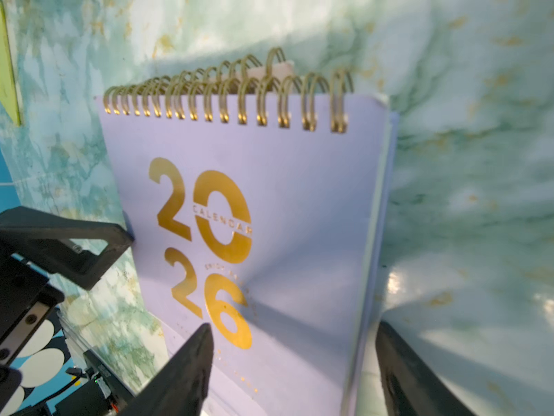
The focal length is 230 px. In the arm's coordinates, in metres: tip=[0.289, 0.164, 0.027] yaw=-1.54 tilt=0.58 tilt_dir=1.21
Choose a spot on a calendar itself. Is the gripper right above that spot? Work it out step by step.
Calendar itself: at (251, 184)
Spot straight below the gripper: (293, 330)
Error right in the picture ≈ -0.015 m
Error up in the picture ≈ 0.058 m
Picture right, in the arm's axes = (cos(yaw), sin(yaw)) = (cos(-1.54), sin(-1.54)) = (0.031, -1.000)
Picture up, in the arm's axes = (-sin(yaw), cos(yaw)) = (1.000, 0.031)
Move = error right × picture right + error up × picture up = -0.015 × (0.031, -1.000) + 0.058 × (1.000, 0.031) = (0.058, 0.017) m
Target = tip + move = (0.289, 0.164) + (0.058, 0.017) = (0.347, 0.181) m
Length of the move = √(0.058² + 0.017²) = 0.060 m
Lined up (within 0.02 m)? 0.060 ≥ 0.02, so no
